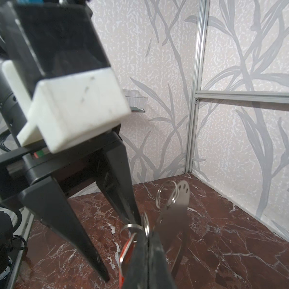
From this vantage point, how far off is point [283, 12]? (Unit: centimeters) 47.2 centimetres
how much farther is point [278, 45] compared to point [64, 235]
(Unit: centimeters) 38.7 centimetres
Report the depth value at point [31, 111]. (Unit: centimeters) 6.7 centimetres
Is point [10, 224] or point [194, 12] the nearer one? point [10, 224]
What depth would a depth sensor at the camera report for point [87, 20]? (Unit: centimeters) 6.6 centimetres
